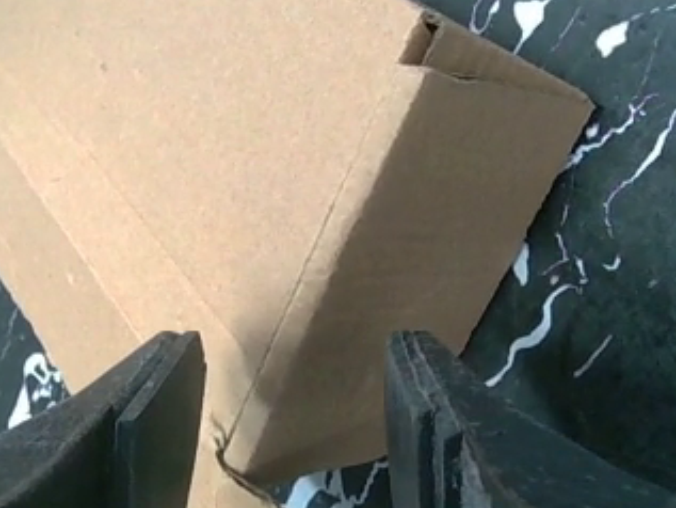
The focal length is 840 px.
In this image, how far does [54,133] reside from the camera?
0.224m

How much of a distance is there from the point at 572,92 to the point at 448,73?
0.036 meters

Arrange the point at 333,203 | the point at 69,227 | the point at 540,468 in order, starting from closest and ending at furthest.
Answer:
the point at 540,468, the point at 333,203, the point at 69,227

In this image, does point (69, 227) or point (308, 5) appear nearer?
point (308, 5)

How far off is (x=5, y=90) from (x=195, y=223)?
0.362 ft

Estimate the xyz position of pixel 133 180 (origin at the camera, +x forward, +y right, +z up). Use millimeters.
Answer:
(193, -47, 17)

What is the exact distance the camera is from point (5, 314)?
0.366 meters

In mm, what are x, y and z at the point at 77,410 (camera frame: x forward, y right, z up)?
(101, -31, -19)

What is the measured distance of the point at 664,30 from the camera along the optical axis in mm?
158

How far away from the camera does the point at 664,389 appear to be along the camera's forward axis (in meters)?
0.155

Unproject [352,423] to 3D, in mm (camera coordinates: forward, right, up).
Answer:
(172, 3, -35)

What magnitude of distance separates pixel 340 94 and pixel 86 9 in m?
0.101

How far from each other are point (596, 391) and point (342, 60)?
8.1cm

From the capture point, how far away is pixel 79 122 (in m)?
0.214

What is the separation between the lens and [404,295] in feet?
0.526

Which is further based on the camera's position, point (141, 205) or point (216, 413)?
point (141, 205)

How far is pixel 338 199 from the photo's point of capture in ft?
0.472

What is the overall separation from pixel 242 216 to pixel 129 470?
7.2cm

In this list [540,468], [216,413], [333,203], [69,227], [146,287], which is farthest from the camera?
[69,227]

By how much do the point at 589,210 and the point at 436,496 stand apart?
0.302ft

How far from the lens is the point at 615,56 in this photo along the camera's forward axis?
0.164 meters

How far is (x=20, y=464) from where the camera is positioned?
0.270 ft

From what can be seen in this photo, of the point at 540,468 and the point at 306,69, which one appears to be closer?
the point at 540,468
